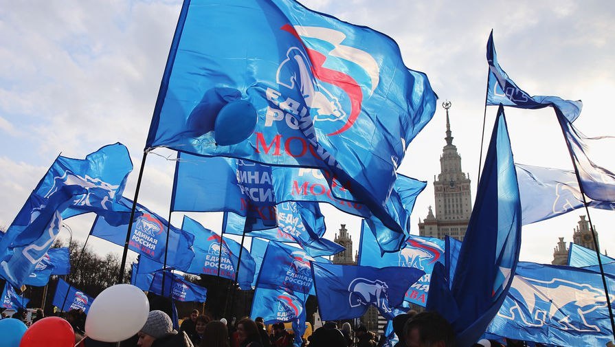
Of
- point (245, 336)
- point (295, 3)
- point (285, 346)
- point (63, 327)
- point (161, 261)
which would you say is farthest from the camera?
point (161, 261)

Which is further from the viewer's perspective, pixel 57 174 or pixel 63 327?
pixel 57 174

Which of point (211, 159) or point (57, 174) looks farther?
point (57, 174)

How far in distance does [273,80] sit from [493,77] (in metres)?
2.79

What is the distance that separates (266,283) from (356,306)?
3333mm

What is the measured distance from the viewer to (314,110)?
6152 mm

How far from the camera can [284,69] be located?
5.98 meters

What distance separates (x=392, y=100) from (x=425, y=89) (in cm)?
82

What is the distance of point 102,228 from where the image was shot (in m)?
13.0

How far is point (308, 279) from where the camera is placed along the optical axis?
1393cm

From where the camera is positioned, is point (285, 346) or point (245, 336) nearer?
point (245, 336)

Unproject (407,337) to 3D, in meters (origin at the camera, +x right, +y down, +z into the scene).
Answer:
(0.56, 0.92, 2.67)

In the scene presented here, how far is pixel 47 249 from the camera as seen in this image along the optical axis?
8.05 metres

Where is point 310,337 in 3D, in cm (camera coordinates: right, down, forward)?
(3, 161, 468)

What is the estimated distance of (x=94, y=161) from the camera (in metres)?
10.6

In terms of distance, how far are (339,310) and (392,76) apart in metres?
5.90

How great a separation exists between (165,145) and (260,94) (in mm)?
1419

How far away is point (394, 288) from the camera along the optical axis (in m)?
11.0

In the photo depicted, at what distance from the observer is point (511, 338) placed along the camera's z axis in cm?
793

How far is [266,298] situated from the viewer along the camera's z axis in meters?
13.5

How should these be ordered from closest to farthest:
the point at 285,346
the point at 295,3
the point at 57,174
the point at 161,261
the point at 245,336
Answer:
the point at 245,336
the point at 295,3
the point at 285,346
the point at 57,174
the point at 161,261

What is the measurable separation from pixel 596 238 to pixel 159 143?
5.66 m

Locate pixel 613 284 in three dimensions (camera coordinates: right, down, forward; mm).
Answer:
(5246, 1905, 8133)
